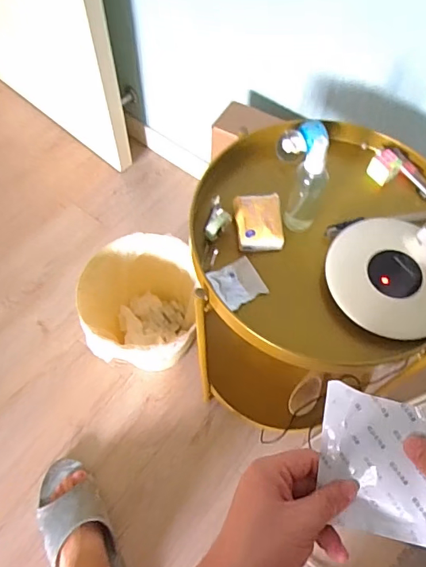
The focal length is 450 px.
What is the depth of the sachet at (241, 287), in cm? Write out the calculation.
Edge pixels: (216, 294), (257, 272)
Real span ≈ 5.8 cm
Span in the image = √((257 - 216)² + (294 - 272)²) = 47 px
Distance = focal length · real span / span in the image = 450 · 5.8 / 47 = 55.5 cm
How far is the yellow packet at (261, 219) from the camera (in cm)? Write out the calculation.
Edge pixels: (258, 195), (258, 252)
Real span ≈ 7.3 cm
Span in the image = 252 - 195 = 57 px
Distance = focal length · real span / span in the image = 450 · 7.3 / 57 = 57.6 cm
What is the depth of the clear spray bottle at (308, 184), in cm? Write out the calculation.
Edge pixels: (324, 137), (294, 232)
Real span ≈ 11.9 cm
Span in the image = √((324 - 294)² + (232 - 137)²) = 100 px
Distance = focal length · real span / span in the image = 450 · 11.9 / 100 = 53.5 cm
